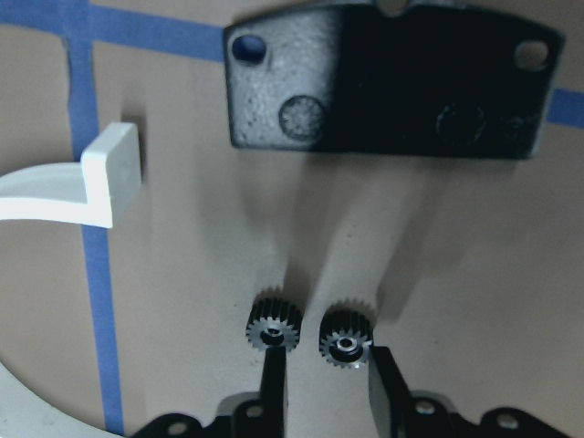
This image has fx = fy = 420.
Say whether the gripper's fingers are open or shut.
The fingers are open, with a gap between them.
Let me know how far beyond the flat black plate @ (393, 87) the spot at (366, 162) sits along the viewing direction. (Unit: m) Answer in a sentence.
Depth-wise, the spot at (366, 162) exceeds the flat black plate @ (393, 87) by 0.023 m.
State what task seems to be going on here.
A gripper seems to be getting ready to pick up or place a small gear.
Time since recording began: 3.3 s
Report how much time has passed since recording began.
3.3 s
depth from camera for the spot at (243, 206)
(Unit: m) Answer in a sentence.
Along the camera's viewing axis, the spot at (243, 206) is 0.151 m out.
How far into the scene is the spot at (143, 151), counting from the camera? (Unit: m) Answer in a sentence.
In this image, the depth of the spot at (143, 151) is roughly 0.144 m.
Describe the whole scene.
A close view looks down on a beige or grey surface marked with strips of blue tape. Two small gears sit near the dark fingers at the bottom edge, with a black plate with holes beyond them. A curved white part and a pale rounded edge are on the left.
